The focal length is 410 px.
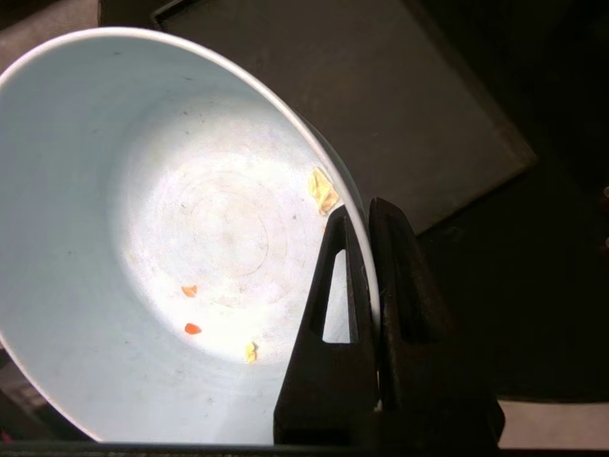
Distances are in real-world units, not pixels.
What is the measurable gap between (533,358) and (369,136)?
0.253m

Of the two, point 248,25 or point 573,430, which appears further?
point 573,430

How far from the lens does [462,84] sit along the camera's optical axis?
0.402m

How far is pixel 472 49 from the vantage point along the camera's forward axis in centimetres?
41.3

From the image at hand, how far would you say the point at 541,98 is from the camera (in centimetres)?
38.9

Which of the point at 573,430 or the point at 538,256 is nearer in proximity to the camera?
the point at 538,256

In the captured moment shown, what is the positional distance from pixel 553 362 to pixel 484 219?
13.7cm

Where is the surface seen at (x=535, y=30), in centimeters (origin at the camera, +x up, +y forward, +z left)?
(20.6, 40.7, -24.0)

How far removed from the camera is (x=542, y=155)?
0.377m

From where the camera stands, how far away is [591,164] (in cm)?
36.8

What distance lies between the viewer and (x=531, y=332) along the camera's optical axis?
343 mm

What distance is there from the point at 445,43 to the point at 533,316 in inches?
11.27

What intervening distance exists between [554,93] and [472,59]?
0.289 feet

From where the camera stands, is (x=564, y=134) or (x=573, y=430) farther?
(x=573, y=430)

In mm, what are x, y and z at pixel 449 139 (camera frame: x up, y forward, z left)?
(87, 390, -142)

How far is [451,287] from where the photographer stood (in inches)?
14.40

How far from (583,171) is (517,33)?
160 millimetres

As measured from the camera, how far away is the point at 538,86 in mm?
393

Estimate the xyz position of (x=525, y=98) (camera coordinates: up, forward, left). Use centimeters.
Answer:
(13.0, 39.2, -22.1)

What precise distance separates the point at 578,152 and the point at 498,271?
0.142 m

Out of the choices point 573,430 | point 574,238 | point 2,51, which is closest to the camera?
point 574,238

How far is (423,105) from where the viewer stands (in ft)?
1.317

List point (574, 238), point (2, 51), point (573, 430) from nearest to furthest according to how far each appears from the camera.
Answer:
point (574, 238)
point (573, 430)
point (2, 51)
